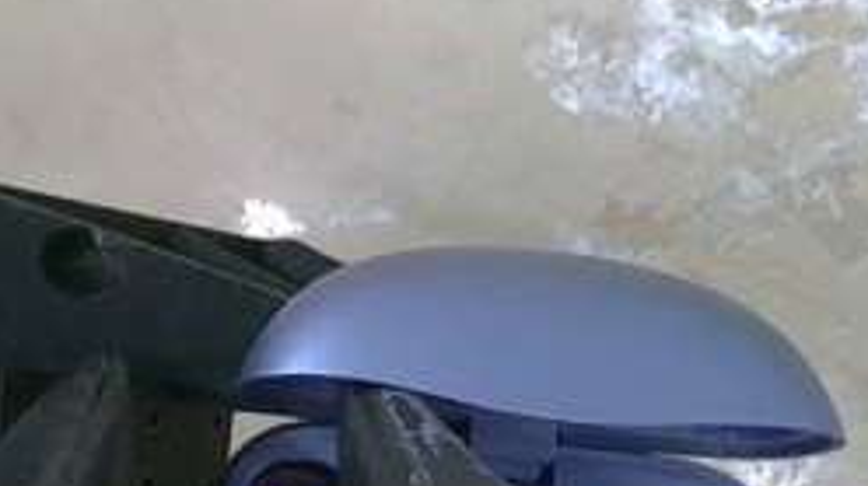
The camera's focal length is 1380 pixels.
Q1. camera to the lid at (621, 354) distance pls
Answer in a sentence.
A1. Looking through the camera, the lid at (621, 354) is about 13.6 cm away.

